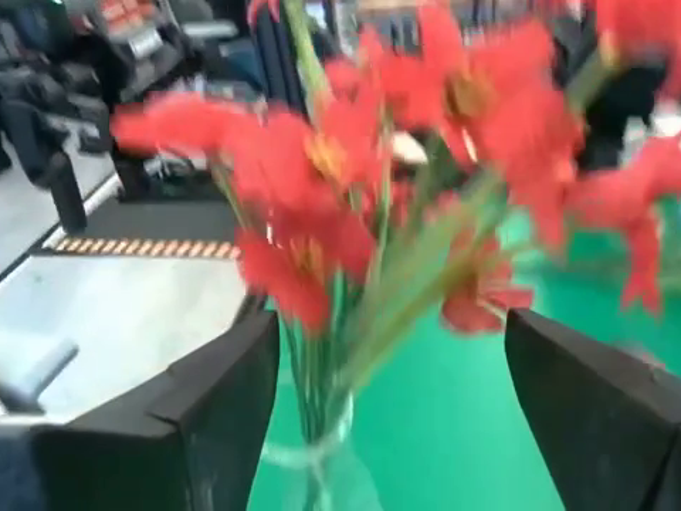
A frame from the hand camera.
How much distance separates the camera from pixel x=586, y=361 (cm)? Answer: 7.7 cm.
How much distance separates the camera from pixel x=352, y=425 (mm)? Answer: 354 mm.
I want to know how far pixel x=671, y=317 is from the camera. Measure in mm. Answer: 387 mm.
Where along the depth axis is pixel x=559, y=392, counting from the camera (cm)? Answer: 8.5 cm.
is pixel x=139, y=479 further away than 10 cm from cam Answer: No.
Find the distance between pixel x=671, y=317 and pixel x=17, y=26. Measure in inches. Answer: 27.4 in.
